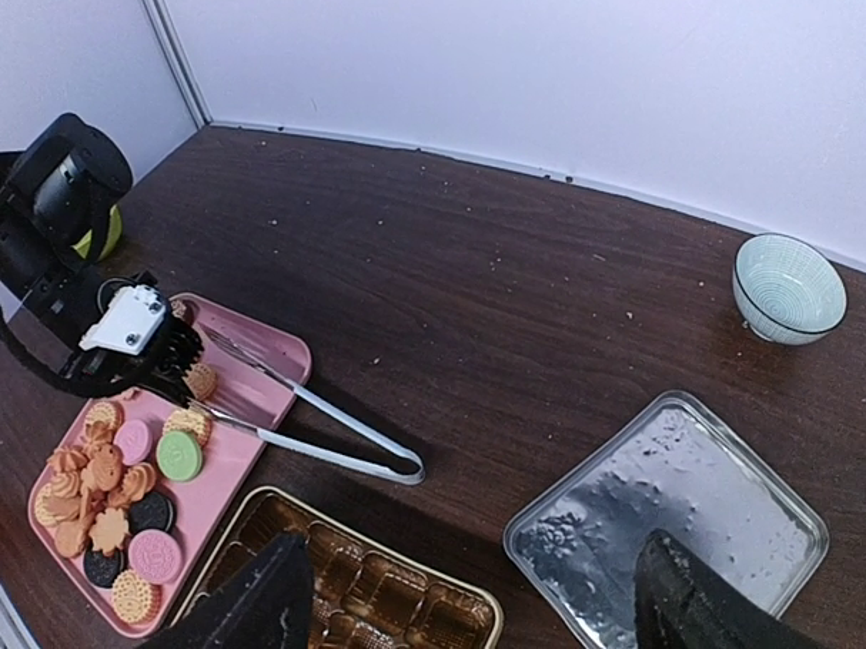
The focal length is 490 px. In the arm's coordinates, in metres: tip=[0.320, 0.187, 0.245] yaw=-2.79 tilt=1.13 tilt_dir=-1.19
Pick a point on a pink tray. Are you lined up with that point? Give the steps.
Pink tray: at (246, 392)
Going straight down, the gripper lands at: (499, 616)
Gap right in the picture ≈ -0.216 m
Gap up in the picture ≈ 0.183 m
Picture right, in the arm's axes = (cos(yaw), sin(yaw)) = (cos(-2.79), sin(-2.79)) = (-0.939, -0.344)
Picture up, in the arm's axes = (-sin(yaw), cos(yaw)) = (0.344, -0.939)
Move = gap right × picture right + gap up × picture up = -0.216 × (-0.939, -0.344) + 0.183 × (0.344, -0.939) = (0.266, -0.098) m
New position = tip + move = (0.320, 0.187) + (0.266, -0.098) = (0.586, 0.089) m
Distance to move = √(0.266² + (-0.098)²) = 0.283 m
Lined up (within 0.02 m)? 0.283 ≥ 0.02, so no
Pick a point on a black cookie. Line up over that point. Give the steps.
Black cookie: at (153, 512)
Going straight down, the gripper lands at: (499, 616)
Gap right in the picture ≈ -0.276 m
Gap up in the picture ≈ 0.060 m
Picture right, in the arm's axes = (cos(yaw), sin(yaw)) = (cos(-2.79), sin(-2.79)) = (-0.939, -0.344)
Picture up, in the arm's axes = (-sin(yaw), cos(yaw)) = (0.344, -0.939)
Move = gap right × picture right + gap up × picture up = -0.276 × (-0.939, -0.344) + 0.060 × (0.344, -0.939) = (0.280, 0.039) m
New position = tip + move = (0.320, 0.187) + (0.280, 0.039) = (0.600, 0.226) m
Distance to move = √(0.280² + 0.039²) = 0.283 m
Lined up before moving (within 0.02 m)? 0.283 ≥ 0.02, so no
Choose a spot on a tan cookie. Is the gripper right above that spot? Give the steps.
Tan cookie: at (134, 598)
Going straight down, the gripper lands at: (499, 616)
Gap right in the picture ≈ -0.282 m
Gap up in the picture ≈ -0.015 m, after correcting for the viewing angle (in raw pixels, the point is above the landing spot)
Picture right, in the arm's axes = (cos(yaw), sin(yaw)) = (cos(-2.79), sin(-2.79)) = (-0.939, -0.344)
Picture up, in the arm's axes = (-sin(yaw), cos(yaw)) = (0.344, -0.939)
Move = gap right × picture right + gap up × picture up = -0.282 × (-0.939, -0.344) + (-0.015) × (0.344, -0.939) = (0.260, 0.111) m
New position = tip + move = (0.320, 0.187) + (0.260, 0.111) = (0.580, 0.298) m
Distance to move = √(0.260² + 0.111²) = 0.283 m
Lined up (within 0.02 m)? 0.283 ≥ 0.02, so no
